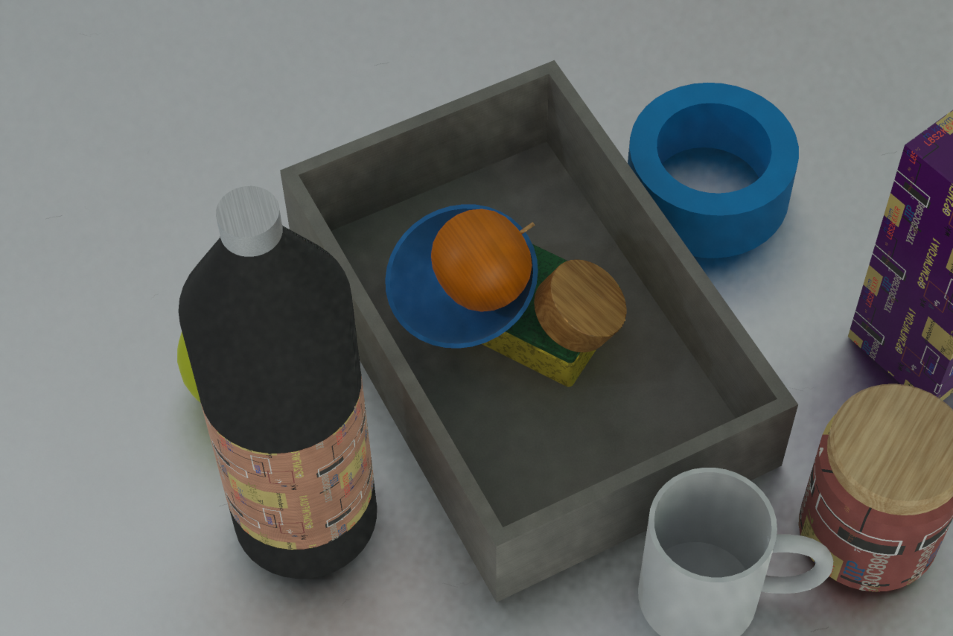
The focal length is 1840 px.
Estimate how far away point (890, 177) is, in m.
1.262
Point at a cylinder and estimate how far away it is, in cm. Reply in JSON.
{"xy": [580, 306], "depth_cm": 112.1}
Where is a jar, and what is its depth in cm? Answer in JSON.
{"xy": [882, 486], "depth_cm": 100.6}
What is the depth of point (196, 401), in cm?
117.0
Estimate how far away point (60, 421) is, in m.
1.163
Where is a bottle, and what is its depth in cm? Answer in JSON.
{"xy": [281, 389], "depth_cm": 91.9}
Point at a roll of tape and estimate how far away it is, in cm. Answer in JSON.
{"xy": [727, 131], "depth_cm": 125.8}
